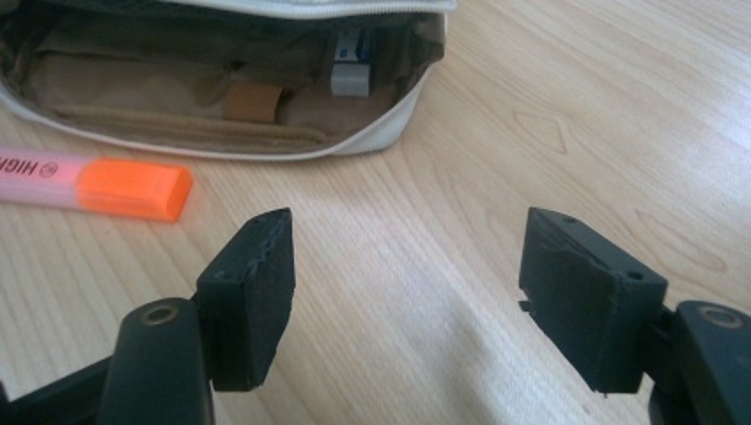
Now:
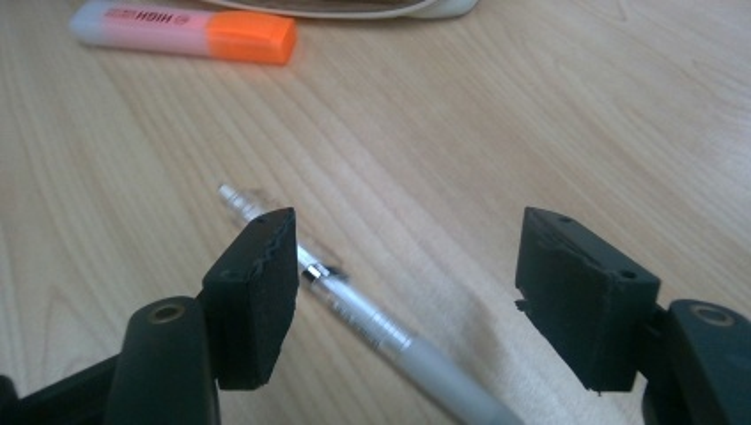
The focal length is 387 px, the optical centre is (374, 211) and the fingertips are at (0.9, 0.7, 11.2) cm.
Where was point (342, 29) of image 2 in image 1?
[247, 167]
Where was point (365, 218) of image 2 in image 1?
out of view
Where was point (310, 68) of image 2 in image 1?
[206, 224]
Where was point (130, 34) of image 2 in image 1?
out of view
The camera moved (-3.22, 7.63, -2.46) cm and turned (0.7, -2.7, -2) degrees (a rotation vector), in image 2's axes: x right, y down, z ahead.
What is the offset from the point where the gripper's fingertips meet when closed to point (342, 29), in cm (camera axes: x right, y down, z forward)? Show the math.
In image 1: (247, 167)
Lens distortion: small
With the camera's turn undone = (247, 167) rotated by (-0.7, 2.7, 2) degrees = (269, 168)
Shift in y = 168 − 29 = 139 px
Pixels from centre = 168 − 211 = -43 px
Depth = (focal length × move down − pixels from centre × move ahead) / shift = (387 × 7.63 − (-43) × (-2.46)) / 139 = (2952.81 − 105.78) / 139 = 2847.03 / 139 = 20.5 cm
Right of the camera = (x − centre x) × depth / focal length = (342 − 374) × 20.5 / 387 = -1.7 cm
Down from the camera = (y − centre y) × depth / focal length = (29 − 211) × 20.5 / 387 = -9.6 cm
From the fingertips = (right, down, depth) − fingertips = (-1.7, -9.6, 20.5) − (0.9, 0.7, 11.2) = (-2.6, -10.3, 9.3) cm
Is that point where the fingertips would close? no
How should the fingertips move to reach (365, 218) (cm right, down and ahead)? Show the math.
In image 1: out of view, so can't triangulate
Estimated depth ≈ 15.0 cm
Right of the camera = (x − centre x) × depth / focal length = (365 − 374) × 15.0 / 387 = -0.3 cm
Down from the camera = (y − centre y) × depth / focal length = (218 − 211) × 15.0 / 387 = 0.3 cm
From the fingertips = (right, down, depth) − fingertips = (-0.3, 0.3, 15.0) − (0.9, 0.7, 11.2) = (-1.2, -0.4, 3.8) cm
Is that point where the fingertips would close? no
